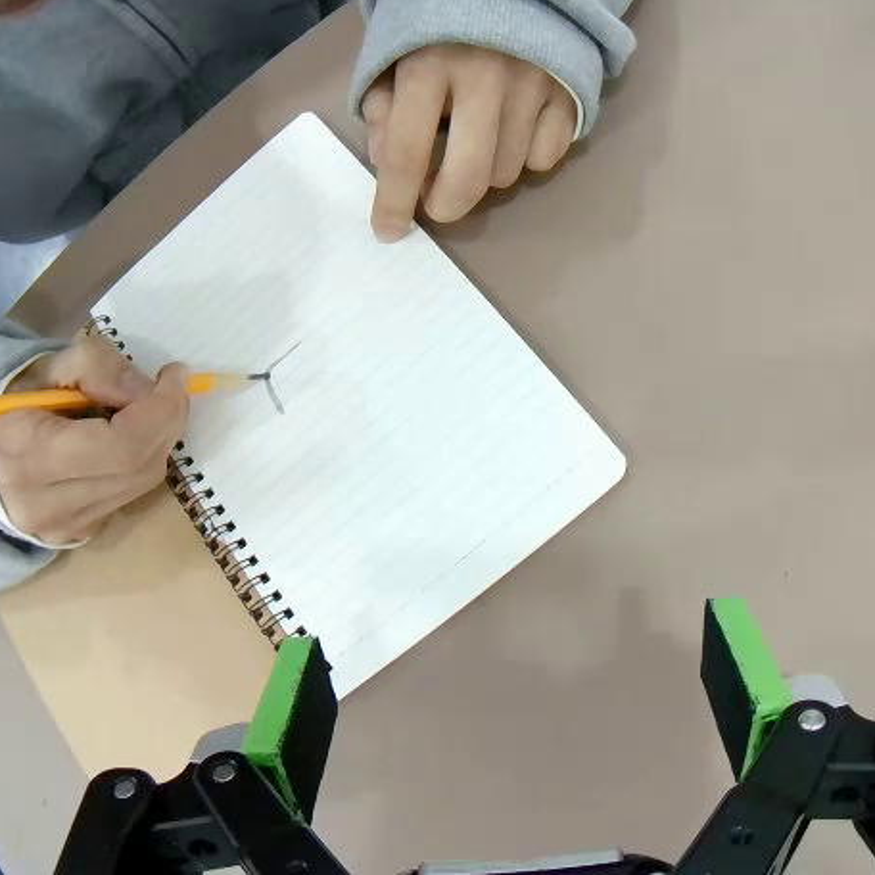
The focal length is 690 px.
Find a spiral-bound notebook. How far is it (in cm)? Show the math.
Location: (409, 453)
Opposite edges: (198, 527), (472, 286)
Size in pixels = √((472 − 198)² + (527 − 286)²) = 365 px
Actual size ≈ 14.4 cm
Depth = focal length × actual size ÷ size in pixels = 690 × 14.4 ÷ 365 = 27.2 cm
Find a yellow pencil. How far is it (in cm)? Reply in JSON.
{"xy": [60, 400], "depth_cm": 21.7}
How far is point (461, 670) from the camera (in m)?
0.238
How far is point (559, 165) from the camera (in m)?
0.258
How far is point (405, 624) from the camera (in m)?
0.243
